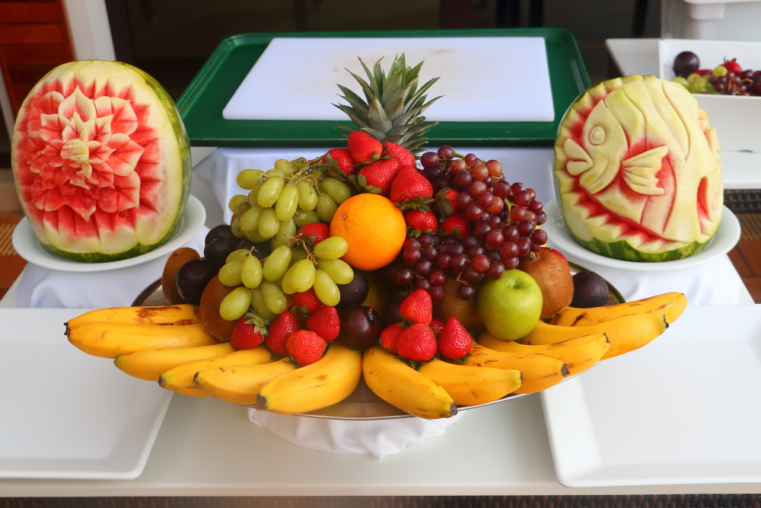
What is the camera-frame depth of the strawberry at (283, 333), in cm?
71.1
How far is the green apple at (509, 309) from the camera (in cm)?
72.6
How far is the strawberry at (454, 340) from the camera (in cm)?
68.7
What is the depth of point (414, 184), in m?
0.75
